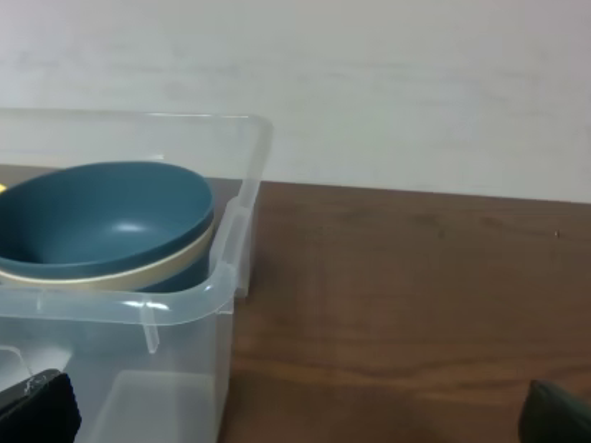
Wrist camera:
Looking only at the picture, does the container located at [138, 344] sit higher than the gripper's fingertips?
yes

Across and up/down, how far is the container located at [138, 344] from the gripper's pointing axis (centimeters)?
left by 6.8 and down by 5.5

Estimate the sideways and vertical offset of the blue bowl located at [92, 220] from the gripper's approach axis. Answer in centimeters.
left by 17.5 and down by 7.6

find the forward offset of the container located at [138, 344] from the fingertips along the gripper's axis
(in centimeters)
9.7

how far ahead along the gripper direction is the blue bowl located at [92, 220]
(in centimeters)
30.2

